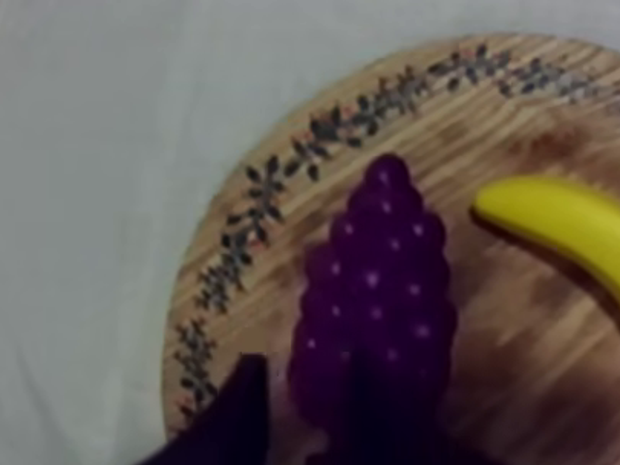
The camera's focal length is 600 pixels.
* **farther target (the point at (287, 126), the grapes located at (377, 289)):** The point at (287, 126).
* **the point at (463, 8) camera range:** 28 centimeters.
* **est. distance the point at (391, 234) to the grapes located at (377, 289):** 2 centimeters.
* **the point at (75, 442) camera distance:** 31 centimeters.
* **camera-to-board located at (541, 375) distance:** 24 centimeters.
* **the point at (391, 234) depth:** 23 centimeters.
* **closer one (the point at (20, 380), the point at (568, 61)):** The point at (568, 61).
